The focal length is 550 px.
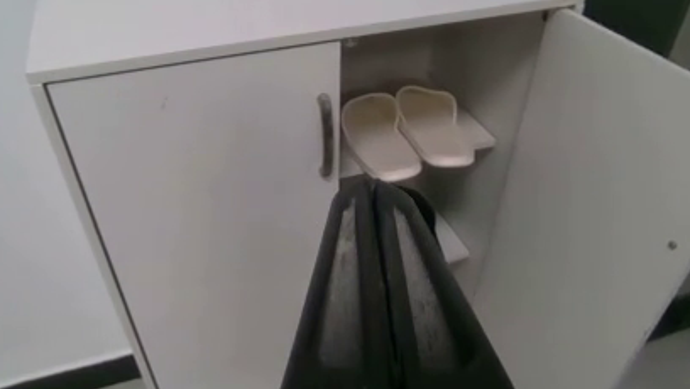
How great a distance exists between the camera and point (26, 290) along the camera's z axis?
875mm

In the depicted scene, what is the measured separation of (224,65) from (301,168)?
0.139 metres

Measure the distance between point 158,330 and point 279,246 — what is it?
171 mm

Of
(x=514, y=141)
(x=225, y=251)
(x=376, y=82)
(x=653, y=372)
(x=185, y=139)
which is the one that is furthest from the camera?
(x=653, y=372)

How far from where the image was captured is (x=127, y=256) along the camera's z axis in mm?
541

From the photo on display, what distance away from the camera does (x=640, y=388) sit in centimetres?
116.8

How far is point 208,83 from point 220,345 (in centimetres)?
35.5

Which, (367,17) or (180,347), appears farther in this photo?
(180,347)

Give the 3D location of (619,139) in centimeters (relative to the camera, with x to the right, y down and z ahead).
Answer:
(27.6, -5.4, 56.9)

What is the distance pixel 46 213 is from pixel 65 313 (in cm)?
21.9

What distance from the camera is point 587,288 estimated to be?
66.4cm

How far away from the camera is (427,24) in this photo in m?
0.518

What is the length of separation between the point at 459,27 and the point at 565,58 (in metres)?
0.212

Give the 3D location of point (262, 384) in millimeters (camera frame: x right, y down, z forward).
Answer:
(-117, 272, 776)

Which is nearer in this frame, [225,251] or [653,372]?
[225,251]

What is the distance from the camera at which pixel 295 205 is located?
59.2 cm

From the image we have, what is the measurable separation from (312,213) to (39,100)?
0.944 feet

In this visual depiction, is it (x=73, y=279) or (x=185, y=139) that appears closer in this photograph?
(x=185, y=139)

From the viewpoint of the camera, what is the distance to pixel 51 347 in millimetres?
965

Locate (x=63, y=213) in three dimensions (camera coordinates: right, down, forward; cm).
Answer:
(-42.1, 2.9, 81.3)

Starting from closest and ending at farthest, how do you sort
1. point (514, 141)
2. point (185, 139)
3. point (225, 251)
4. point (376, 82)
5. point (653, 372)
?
point (185, 139) → point (225, 251) → point (514, 141) → point (376, 82) → point (653, 372)

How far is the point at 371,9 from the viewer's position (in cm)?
52.1

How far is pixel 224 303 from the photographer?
0.641 m
